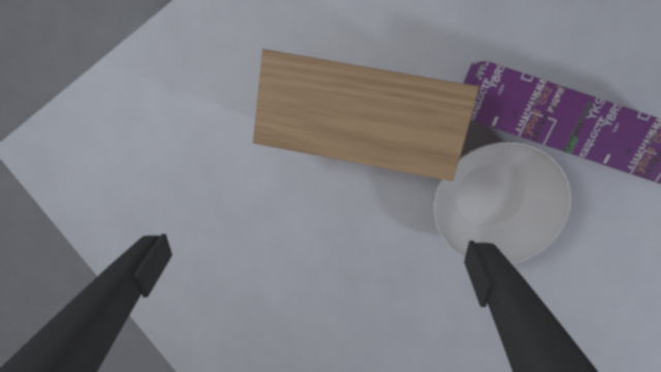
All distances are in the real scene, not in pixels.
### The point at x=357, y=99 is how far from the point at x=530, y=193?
Around 19.3 cm

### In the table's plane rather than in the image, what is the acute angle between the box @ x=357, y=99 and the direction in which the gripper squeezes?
Around 9 deg

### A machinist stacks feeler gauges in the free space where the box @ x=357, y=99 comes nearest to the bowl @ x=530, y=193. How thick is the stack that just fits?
Around 0.6 cm

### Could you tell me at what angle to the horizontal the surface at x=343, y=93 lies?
Around 0 deg

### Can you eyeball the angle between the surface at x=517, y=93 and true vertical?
Around 90 deg

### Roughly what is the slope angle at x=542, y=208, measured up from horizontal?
Around 44 deg

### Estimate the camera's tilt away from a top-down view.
Around 18 deg

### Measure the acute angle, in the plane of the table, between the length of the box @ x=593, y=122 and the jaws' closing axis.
Around 18 deg

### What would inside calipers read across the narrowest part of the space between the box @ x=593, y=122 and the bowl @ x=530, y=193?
Around 0.4 cm

